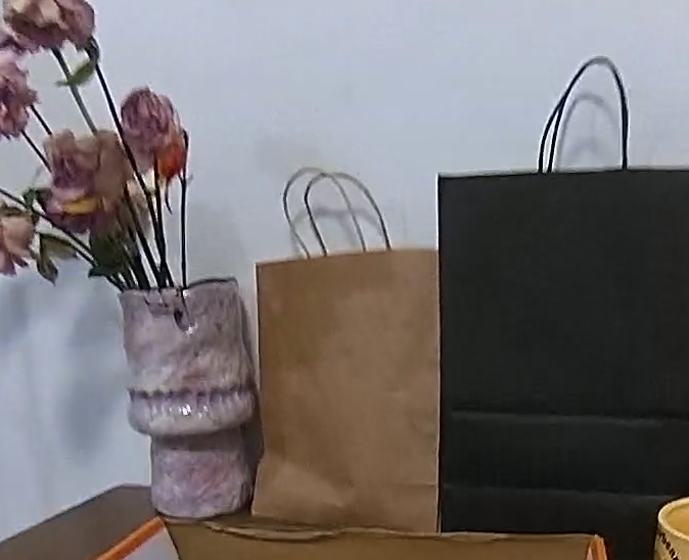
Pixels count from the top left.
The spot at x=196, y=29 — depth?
827 mm

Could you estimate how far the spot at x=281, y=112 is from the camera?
792 mm

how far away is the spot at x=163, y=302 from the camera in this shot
716 mm

